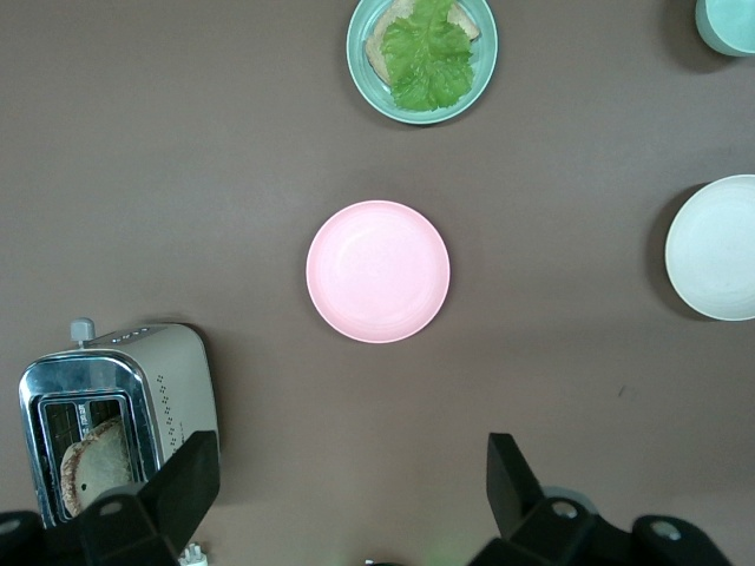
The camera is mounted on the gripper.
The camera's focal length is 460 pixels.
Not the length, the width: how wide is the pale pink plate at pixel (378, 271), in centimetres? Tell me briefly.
The pale pink plate at pixel (378, 271) is roughly 20.2 centimetres across.
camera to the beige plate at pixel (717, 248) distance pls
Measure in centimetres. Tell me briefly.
The beige plate at pixel (717, 248) lies at roughly 61.6 centimetres from the camera.
